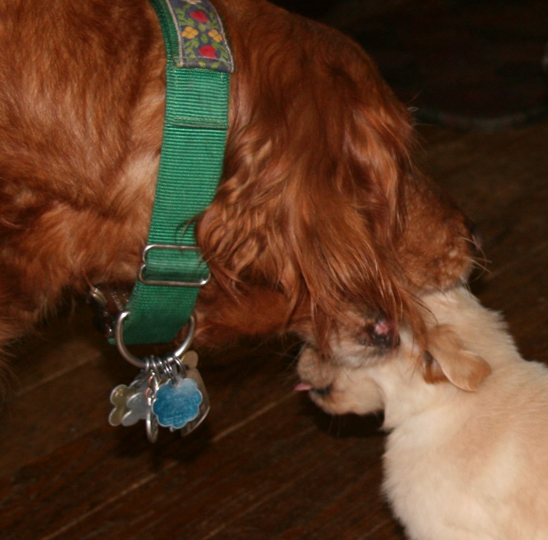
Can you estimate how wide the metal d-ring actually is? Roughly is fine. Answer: 5 centimeters
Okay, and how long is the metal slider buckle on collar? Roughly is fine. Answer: 4 centimeters
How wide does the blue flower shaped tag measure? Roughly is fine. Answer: 3 centimeters
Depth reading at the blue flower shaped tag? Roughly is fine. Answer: 75 centimeters
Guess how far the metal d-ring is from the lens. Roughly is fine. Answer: 76 centimeters
